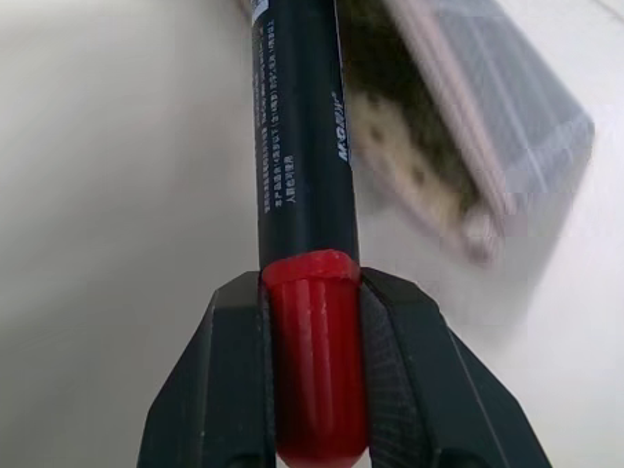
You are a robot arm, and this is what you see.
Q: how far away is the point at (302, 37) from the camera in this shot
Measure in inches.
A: 4.4 in.
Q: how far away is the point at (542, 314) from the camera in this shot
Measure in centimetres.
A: 16.4 cm.
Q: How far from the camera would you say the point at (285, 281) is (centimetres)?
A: 8.8 cm.
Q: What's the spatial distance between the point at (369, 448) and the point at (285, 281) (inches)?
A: 1.1 in.
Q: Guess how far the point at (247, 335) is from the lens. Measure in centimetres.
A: 7.3 cm.
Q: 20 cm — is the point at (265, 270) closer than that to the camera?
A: Yes.
